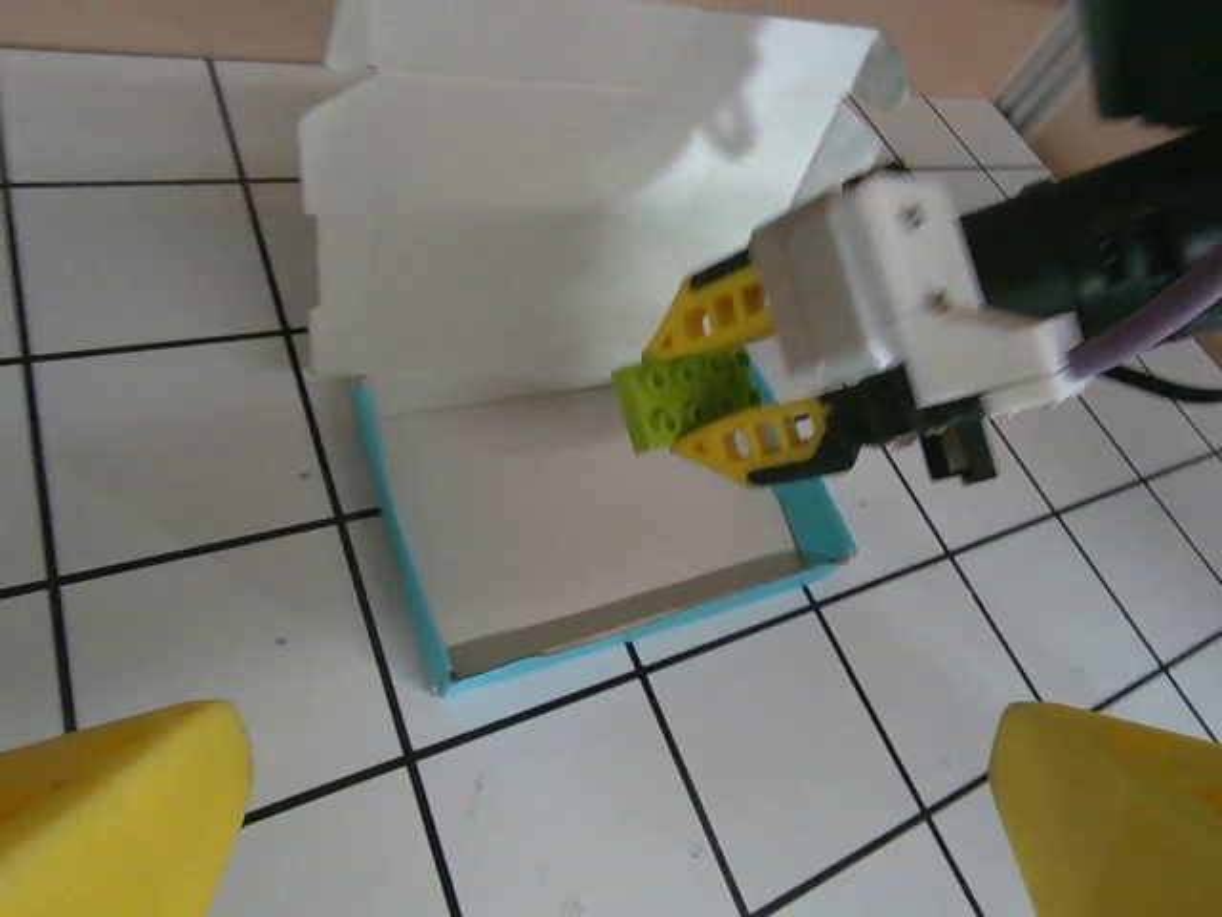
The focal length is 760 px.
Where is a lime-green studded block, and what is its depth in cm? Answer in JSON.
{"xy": [669, 396], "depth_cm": 26.9}
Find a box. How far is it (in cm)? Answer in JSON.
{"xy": [524, 180], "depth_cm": 27.5}
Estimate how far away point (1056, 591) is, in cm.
42.5
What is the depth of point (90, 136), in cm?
37.1
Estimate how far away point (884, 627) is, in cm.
37.4
